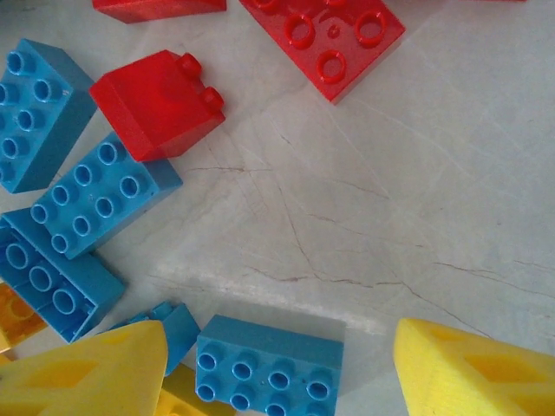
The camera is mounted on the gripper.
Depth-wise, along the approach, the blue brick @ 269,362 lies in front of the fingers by 3.1 cm.
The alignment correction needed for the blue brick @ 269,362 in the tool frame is 0.3 cm left and 4.7 cm down.
